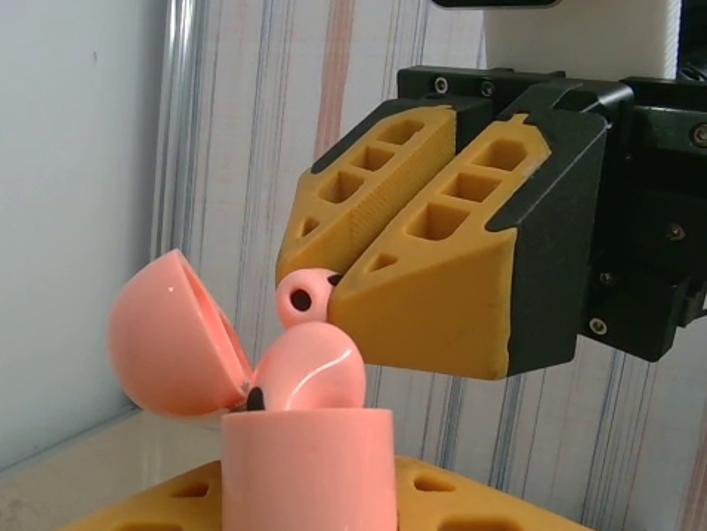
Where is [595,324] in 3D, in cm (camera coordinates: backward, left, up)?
(-16.4, -6.6, -1.6)

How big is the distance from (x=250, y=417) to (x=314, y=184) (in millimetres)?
89

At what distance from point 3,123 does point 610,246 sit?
73.1 cm

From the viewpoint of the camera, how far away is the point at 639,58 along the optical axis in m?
0.152

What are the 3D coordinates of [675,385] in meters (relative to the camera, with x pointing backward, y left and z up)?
(-0.707, -0.378, -0.142)

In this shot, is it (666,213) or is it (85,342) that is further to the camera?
(85,342)

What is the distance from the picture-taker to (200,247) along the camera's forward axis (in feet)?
2.958

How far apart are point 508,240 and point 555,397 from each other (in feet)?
2.295

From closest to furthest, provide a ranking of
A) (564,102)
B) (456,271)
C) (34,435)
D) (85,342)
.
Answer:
(456,271), (564,102), (34,435), (85,342)

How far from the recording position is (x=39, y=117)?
28.17 inches

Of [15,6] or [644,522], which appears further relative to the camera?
[644,522]

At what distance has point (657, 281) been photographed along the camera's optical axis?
15.1 cm

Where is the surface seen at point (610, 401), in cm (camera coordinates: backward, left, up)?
(-73.1, -31.4, -16.8)

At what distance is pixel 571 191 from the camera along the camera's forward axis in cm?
12.3

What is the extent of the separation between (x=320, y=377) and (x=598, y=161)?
83mm

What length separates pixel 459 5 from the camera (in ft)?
0.516

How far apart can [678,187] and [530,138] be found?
0.043 m

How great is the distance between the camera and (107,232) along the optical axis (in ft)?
2.848

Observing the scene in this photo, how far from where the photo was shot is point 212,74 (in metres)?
0.870

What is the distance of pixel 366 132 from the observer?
15.7cm

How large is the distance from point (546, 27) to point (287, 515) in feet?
0.480

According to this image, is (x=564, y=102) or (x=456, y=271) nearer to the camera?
(x=456, y=271)

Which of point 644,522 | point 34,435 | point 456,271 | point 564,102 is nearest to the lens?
point 456,271
